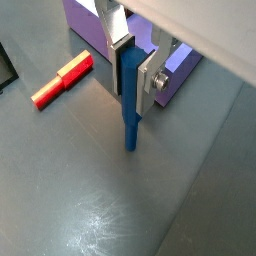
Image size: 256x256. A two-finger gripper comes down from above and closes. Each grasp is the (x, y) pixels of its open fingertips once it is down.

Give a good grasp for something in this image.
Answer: [[50, 75], [68, 103]]

